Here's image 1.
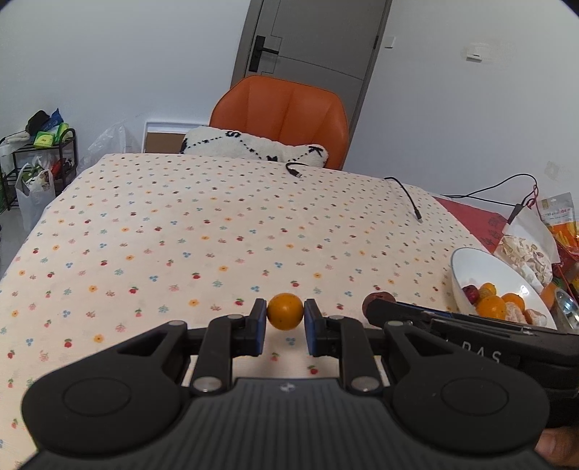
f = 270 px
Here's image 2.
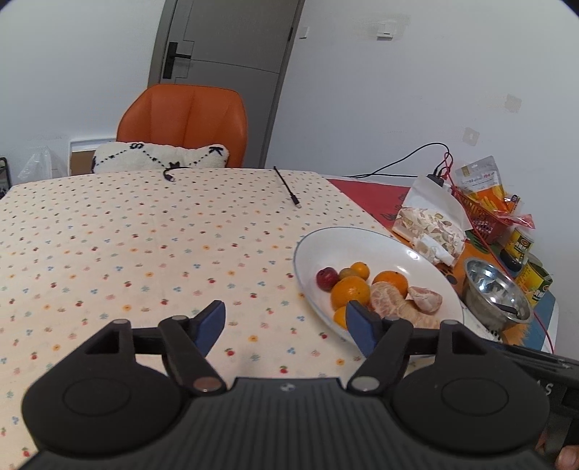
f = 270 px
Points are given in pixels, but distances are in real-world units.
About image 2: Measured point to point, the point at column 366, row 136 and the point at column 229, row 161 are 0.62 m apart.
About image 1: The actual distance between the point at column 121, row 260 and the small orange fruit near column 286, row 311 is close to 0.16 m.
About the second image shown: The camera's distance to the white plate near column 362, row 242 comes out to 0.35 m.
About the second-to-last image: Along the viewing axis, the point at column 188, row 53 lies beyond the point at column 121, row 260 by 0.98 m.
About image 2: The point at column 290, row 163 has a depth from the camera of 1.63 m.
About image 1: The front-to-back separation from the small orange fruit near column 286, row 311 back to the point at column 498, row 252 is 0.26 m.
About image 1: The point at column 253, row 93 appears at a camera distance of 0.84 m.
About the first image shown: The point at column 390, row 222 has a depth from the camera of 0.40 m.
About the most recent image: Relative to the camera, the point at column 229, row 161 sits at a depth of 0.85 m.
